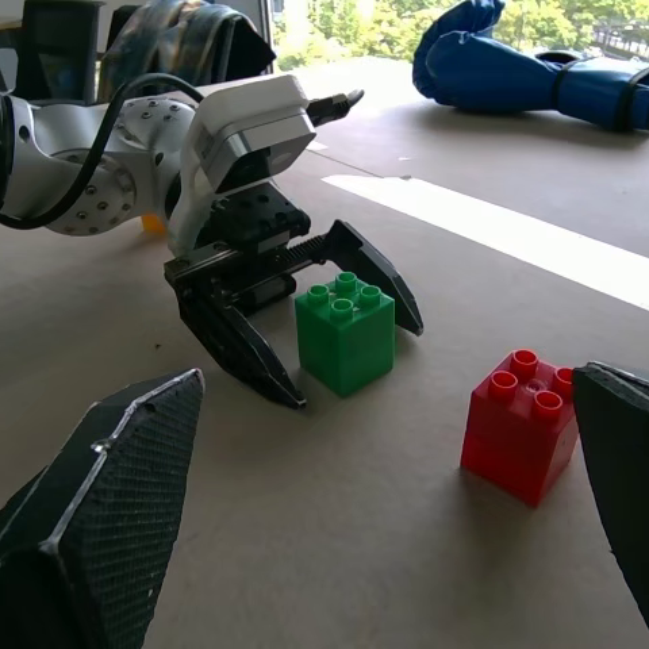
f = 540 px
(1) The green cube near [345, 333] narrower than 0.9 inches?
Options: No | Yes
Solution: No
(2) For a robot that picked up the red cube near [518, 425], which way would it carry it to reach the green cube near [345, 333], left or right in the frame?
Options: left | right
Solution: left
